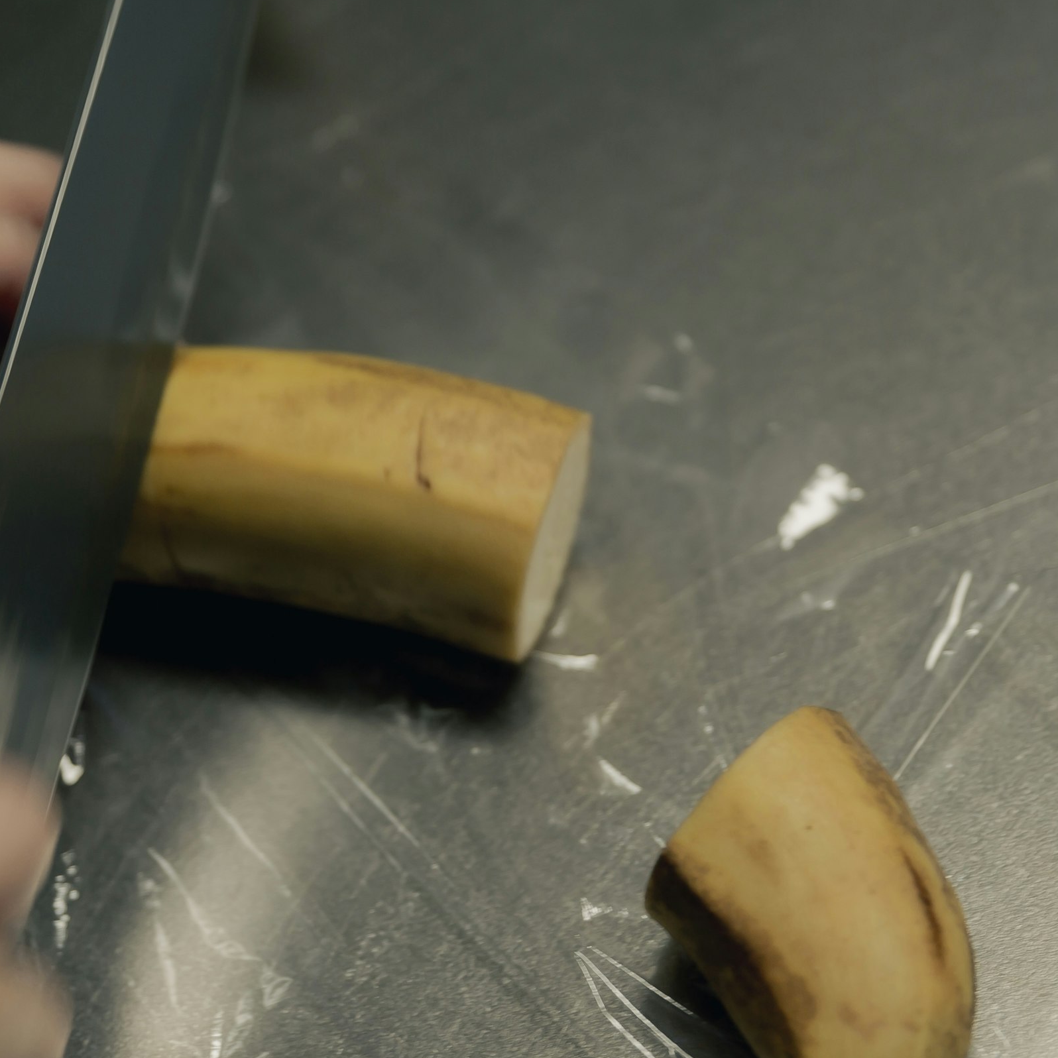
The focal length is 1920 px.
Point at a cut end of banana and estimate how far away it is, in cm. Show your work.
Position in the image: (551, 543)
Endpoints: (518, 659), (587, 417)
Apparent size = √((587 − 518)² + (659 − 417)²) = 252 px
True size ≈ 3.9 cm
Depth = focal length × true size / apparent size = 1920 × 3.9 / 252 = 29.7 cm
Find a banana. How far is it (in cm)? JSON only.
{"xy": [355, 489], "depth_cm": 28.0}
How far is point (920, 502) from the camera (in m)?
0.316
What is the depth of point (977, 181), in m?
0.349
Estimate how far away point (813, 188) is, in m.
0.351
